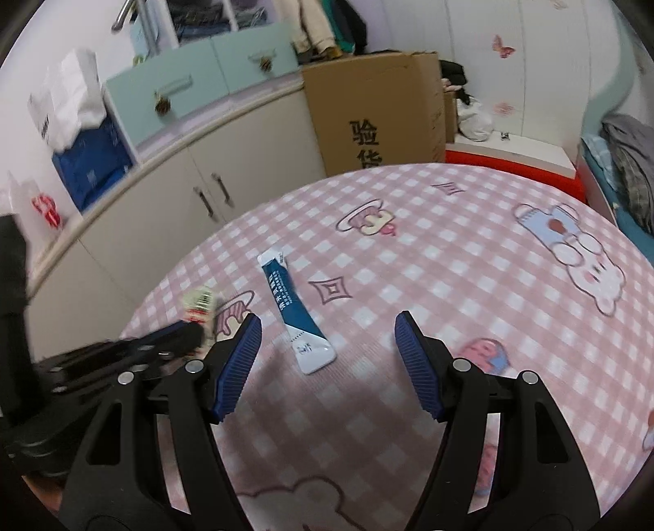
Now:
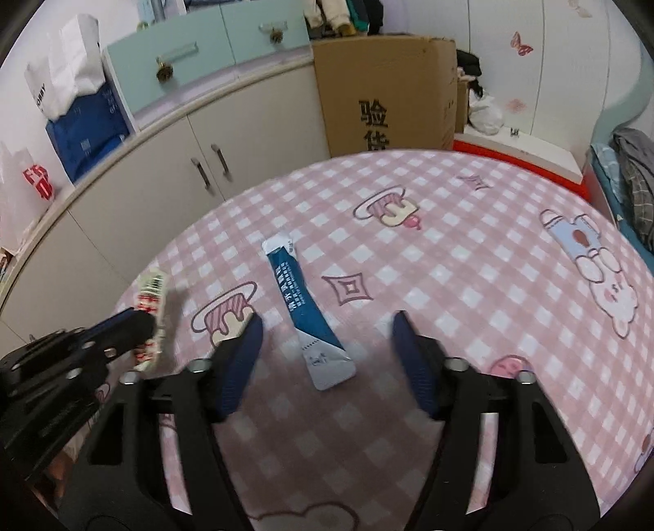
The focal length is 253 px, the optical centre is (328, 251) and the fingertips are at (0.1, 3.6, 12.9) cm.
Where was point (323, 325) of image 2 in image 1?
[308, 321]
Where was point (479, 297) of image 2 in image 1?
[449, 289]
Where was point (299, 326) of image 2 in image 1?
[288, 322]
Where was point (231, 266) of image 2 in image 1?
[232, 279]
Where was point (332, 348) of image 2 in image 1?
[316, 338]
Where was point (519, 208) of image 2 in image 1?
[491, 207]
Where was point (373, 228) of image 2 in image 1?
[353, 237]
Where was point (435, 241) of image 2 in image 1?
[408, 244]
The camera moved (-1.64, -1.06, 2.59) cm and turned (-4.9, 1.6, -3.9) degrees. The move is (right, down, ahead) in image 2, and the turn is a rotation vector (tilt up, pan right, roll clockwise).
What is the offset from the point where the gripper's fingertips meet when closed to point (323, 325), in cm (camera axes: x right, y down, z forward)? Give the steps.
Match in image 1: (308, 321)
Lens distortion: small
Corrected for the turn = (308, 321) rotated by (4.9, -1.6, 3.9) degrees = (297, 297)
Shift in y = 297 - 325 = -28 px
Pixels from centre = 297 - 251 = 46 px
Depth = (focal length · move down - pixels from centre · move ahead) / shift = (253 · (-1.06) - 46 · 2.59) / (-28) = (-268.18 - 119.14) / (-28) = -387.32 / (-28) = 13.8 cm
Right of the camera ≈ -0.3 cm
Down from the camera ≈ 4.2 cm
From the fingertips = (right, down, depth) - fingertips = (-0.3, 4.2, 13.8) - (0.1, 3.6, 12.9) = (-0.4, 0.6, 0.9) cm
Between the fingers? maybe
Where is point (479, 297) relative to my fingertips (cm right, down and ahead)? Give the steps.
Match in image 1: (449, 289)
Lens distortion: too large to triangulate
Depth by eye ≈ 13.0 cm
Right of the camera ≈ 9.0 cm
Down from the camera ≈ 2.8 cm
From the fingertips = (right, down, depth) - fingertips = (9.0, 2.8, 13.0) - (0.1, 3.6, 12.9) = (8.9, -0.8, 0.1) cm
Between the fingers? no
